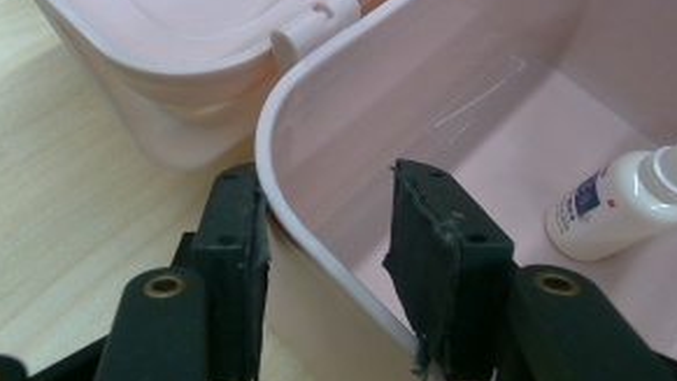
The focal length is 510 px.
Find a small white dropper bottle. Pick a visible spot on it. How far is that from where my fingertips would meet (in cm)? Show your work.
Where the fingertips would meet: pixel (331, 200), depth ~ 11.4 cm
Small white dropper bottle: pixel (640, 198), depth ~ 18.1 cm
Forward = object depth - fingertip depth = 18.1 - 11.4 = 6.7 cm
Right of the fingertips ~ 11.8 cm
Down from the fingertips ~ 0.4 cm
Total distance = sqrt(forward**2 + right**2 + down**2) = sqrt(6.7**2 + 11.8**2 + 0.4**2) = 13.6 cm
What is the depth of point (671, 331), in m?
0.213
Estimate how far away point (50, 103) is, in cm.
24.0
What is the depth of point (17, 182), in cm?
22.2
